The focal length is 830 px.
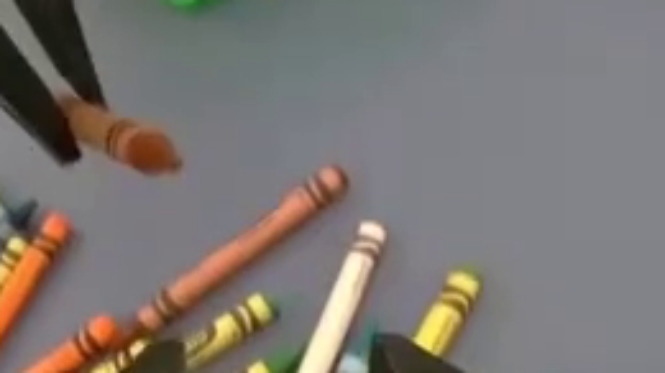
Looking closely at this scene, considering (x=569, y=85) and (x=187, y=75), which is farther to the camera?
(x=187, y=75)

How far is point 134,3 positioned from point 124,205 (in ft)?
0.329

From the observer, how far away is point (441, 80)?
293mm

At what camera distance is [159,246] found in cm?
27.4

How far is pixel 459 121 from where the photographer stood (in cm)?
28.2

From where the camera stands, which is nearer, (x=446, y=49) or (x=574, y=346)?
(x=574, y=346)

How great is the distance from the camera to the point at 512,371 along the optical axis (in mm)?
233

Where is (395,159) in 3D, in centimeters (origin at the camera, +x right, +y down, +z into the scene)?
(1.9, -0.8, 27.8)

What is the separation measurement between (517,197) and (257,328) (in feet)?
0.287

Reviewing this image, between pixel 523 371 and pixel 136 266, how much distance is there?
0.406 ft

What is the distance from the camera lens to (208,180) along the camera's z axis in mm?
286

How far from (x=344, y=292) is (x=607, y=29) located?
0.414 feet

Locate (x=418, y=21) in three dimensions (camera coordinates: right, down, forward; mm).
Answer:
(29, -58, 308)

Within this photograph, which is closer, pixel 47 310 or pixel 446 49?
pixel 47 310

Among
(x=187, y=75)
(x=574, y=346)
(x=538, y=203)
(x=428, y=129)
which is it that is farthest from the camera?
(x=187, y=75)

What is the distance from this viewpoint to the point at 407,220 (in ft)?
0.867

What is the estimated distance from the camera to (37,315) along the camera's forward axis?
26.7 centimetres

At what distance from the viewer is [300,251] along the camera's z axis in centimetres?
26.4

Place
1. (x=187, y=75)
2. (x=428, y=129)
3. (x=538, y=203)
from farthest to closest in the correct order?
(x=187, y=75) → (x=428, y=129) → (x=538, y=203)

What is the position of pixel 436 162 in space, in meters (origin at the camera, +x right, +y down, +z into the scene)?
(0.031, -0.007, 0.275)

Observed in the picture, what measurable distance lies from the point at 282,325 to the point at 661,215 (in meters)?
0.111

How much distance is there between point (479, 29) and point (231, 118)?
0.090 metres

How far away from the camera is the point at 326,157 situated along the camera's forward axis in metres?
0.283
